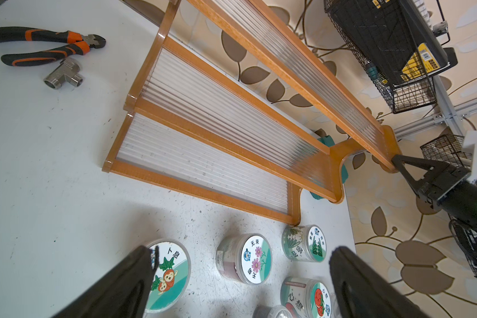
### Gripper needs to go left or right to reach the metal fitting at (65, 73)? Use a full sentence.
In this image, the metal fitting at (65, 73) sits on the gripper's left.

### Question for the scene: gripper goes 12cm ahead in its facing direction — is the metal fitting at (65, 73) still beyond it? Write 1 for yes and 0 for no.
1

